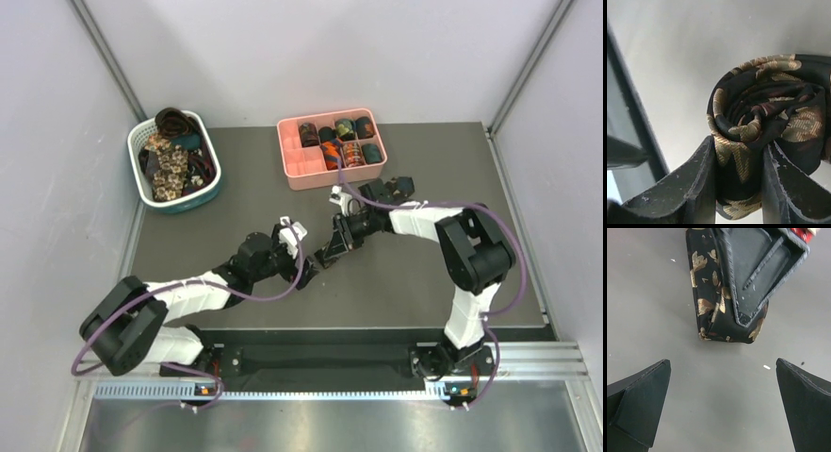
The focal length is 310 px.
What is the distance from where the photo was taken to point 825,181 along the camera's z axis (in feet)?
0.53

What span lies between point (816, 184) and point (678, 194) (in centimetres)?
4.0

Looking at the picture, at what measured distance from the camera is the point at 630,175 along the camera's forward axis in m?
0.38

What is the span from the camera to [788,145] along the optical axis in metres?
0.12

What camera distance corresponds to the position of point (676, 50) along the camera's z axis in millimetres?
262

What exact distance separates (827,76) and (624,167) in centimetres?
11.5

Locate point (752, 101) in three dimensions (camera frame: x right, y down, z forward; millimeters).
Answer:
(15, -4, 134)

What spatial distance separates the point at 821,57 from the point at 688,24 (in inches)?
5.02

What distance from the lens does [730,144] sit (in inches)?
4.43

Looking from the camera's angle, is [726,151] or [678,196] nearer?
[678,196]

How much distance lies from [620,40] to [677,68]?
130 mm

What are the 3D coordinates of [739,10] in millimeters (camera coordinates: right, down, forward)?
(13, -64, 191)

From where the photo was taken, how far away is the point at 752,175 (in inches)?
4.65

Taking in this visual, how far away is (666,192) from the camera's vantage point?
8.5cm

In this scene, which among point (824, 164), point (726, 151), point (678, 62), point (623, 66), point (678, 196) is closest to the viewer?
point (678, 196)

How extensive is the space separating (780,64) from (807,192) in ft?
0.25

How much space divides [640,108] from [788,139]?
0.825ft

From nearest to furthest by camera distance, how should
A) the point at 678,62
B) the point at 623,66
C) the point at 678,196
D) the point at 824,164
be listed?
the point at 678,196 → the point at 824,164 → the point at 678,62 → the point at 623,66

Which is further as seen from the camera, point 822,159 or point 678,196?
point 822,159

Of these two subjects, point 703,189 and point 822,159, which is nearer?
point 703,189

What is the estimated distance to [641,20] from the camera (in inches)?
12.08

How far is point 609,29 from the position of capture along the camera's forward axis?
382 mm

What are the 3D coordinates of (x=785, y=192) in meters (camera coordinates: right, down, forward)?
(0.018, 0.022, 0.083)
